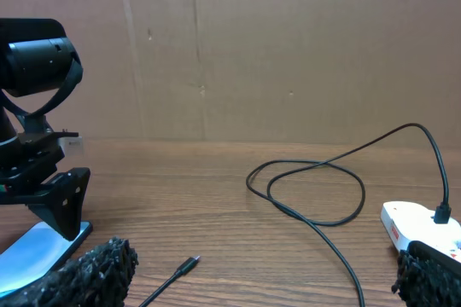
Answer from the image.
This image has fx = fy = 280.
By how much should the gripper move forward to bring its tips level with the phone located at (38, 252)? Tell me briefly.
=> Something like 169 mm.
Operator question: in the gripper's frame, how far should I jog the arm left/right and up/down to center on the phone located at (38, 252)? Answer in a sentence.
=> Shift 272 mm left and 169 mm down.
